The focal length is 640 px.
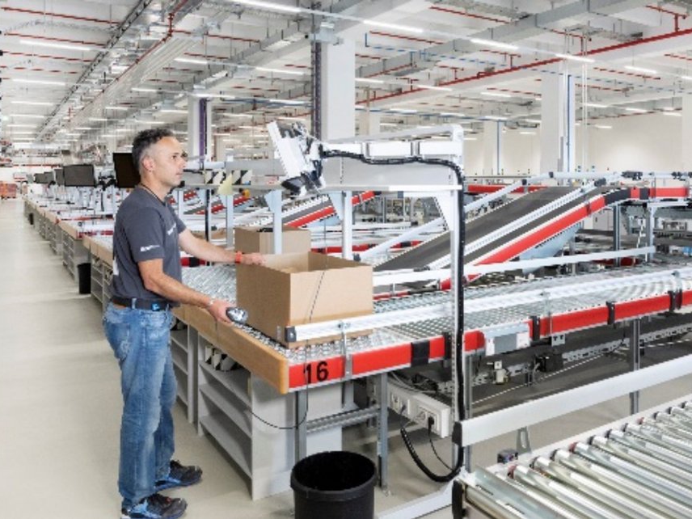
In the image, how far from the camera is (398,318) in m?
2.77

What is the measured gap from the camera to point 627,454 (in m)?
1.59

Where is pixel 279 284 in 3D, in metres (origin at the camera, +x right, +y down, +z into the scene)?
(-0.27, 0.10, 2.63)

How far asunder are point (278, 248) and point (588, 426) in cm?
218

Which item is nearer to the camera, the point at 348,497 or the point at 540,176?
the point at 348,497

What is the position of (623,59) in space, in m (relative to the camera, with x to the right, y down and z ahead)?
(4.90, -3.53, 11.14)

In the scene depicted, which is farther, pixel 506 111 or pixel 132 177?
pixel 506 111

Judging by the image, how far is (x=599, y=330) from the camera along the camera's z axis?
4.94 m

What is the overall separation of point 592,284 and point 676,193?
243 centimetres

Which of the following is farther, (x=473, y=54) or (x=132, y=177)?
(x=473, y=54)

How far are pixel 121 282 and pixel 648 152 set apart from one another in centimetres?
2173

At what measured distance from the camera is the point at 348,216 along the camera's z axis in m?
3.51

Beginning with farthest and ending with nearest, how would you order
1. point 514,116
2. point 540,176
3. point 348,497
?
point 514,116
point 540,176
point 348,497

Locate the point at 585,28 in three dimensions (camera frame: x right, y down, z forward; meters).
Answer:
(4.21, -4.06, 11.12)

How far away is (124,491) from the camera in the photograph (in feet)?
9.37

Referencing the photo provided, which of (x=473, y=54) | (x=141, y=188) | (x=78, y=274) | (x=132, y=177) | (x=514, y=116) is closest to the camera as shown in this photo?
(x=141, y=188)

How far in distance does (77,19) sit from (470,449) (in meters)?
10.2

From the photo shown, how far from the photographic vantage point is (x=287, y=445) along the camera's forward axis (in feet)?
10.2

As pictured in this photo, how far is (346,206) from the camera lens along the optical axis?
347 centimetres

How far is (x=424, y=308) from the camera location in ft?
9.62

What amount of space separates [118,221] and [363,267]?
1045 mm

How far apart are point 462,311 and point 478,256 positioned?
154 centimetres

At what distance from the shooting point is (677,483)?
142cm
